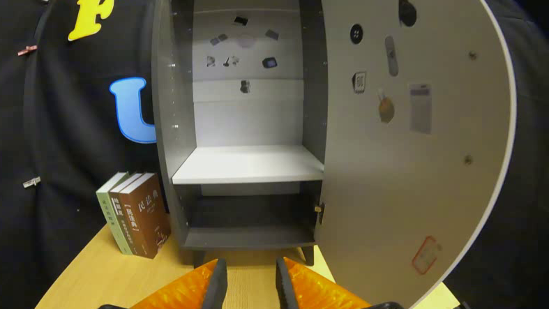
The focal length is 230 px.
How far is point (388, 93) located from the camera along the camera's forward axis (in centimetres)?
24.8

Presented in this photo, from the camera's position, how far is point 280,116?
712 millimetres

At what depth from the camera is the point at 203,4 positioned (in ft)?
1.88

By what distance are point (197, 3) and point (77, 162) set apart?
81.0 centimetres

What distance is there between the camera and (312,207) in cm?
59.3

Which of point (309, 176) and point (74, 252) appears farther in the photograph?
point (74, 252)

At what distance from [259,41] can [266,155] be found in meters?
0.41

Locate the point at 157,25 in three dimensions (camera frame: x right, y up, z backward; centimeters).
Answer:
(-22.5, 30.4, -34.5)

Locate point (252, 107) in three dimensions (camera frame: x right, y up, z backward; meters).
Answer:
(-0.065, 0.169, -0.693)

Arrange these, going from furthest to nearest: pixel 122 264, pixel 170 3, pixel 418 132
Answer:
pixel 122 264
pixel 170 3
pixel 418 132

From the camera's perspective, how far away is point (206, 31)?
0.61m

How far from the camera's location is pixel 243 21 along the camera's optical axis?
2.007 feet

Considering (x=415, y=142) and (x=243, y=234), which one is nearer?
(x=415, y=142)

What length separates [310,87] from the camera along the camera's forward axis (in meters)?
0.63

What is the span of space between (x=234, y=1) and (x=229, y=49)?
209mm

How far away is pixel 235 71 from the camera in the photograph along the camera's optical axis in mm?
658

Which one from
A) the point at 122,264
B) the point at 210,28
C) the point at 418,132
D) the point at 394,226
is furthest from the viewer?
the point at 210,28

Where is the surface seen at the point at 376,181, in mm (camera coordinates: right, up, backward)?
(138, -40, -286)

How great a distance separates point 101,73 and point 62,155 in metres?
0.41

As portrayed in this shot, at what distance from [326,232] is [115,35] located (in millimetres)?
981

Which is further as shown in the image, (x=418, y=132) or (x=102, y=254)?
(x=102, y=254)

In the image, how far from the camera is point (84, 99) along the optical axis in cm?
61.0

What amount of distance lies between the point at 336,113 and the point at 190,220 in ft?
1.51
